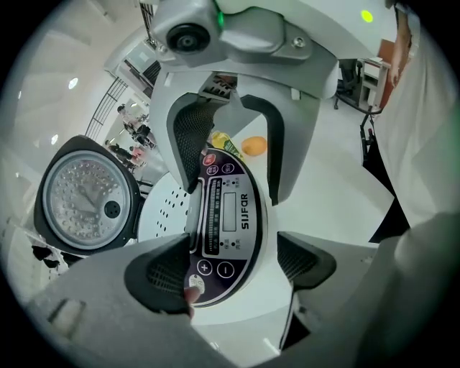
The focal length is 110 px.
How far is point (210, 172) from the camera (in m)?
0.136
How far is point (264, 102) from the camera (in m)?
0.064
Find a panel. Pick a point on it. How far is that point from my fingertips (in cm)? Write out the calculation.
Where the fingertips would meet: pixel (239, 230), depth ≈ 11.0 cm
Panel: pixel (226, 215), depth ≈ 10.4 cm
Ahead = object depth - fingertip depth = 10.4 - 11.0 = -0.6 cm
Right of the fingertips ≈ -1.3 cm
Down from the fingertips ≈ -1.9 cm
Total distance = √(ahead² + right² + down²) = √((-0.6)² + (-1.3)² + (-1.9)²) = 2.4 cm
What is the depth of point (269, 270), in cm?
21.3
